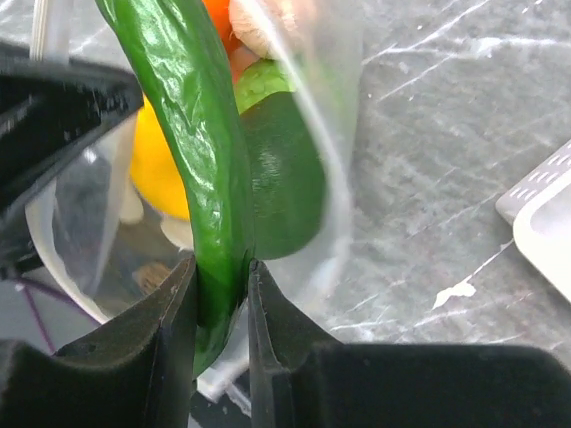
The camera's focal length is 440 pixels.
**Question:** What is the depth value of point x=164, y=348? Tell me briefly.
**Answer:** Relative to the camera, point x=164, y=348 sits at a depth of 7.1 cm.

**Question:** Of point x=172, y=16 and point x=418, y=174, which lies nearer to the camera? Tell me briefly.
**Answer:** From the camera's viewpoint, the closer of point x=172, y=16 and point x=418, y=174 is point x=172, y=16.

**Question:** Check whether the distance from the camera to point x=7, y=408 is below 6 cm.
**Answer:** yes

**Question:** distance point x=326, y=237 and point x=207, y=80
Tell me briefly.
**Answer:** The 3D distance between point x=326, y=237 and point x=207, y=80 comes to 13.0 cm.

**Question:** Camera-to-point x=207, y=80 range? Tell me briefly.
**Answer:** The estimated depth of point x=207, y=80 from the camera is 12.2 cm.

